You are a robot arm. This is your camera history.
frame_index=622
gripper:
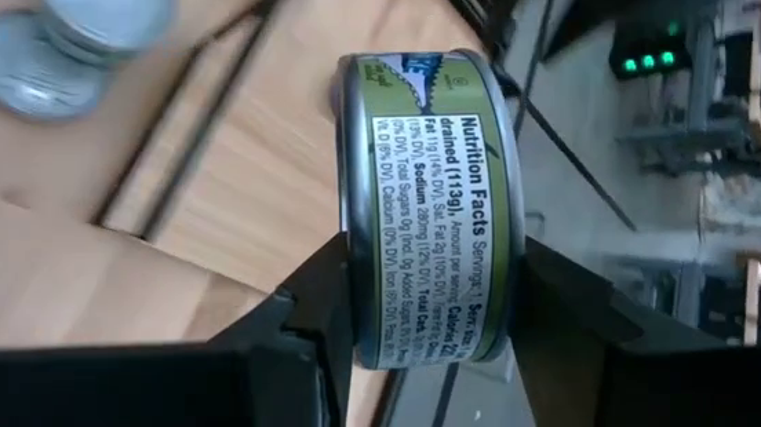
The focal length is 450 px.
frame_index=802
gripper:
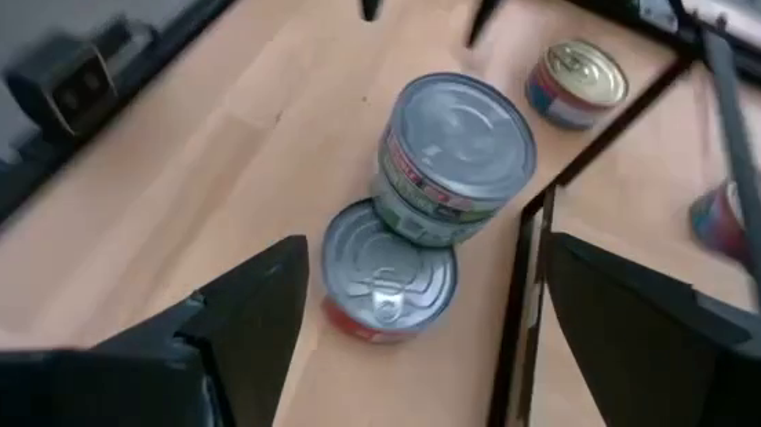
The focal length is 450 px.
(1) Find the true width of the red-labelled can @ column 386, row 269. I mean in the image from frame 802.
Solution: I'd say 80 millimetres.
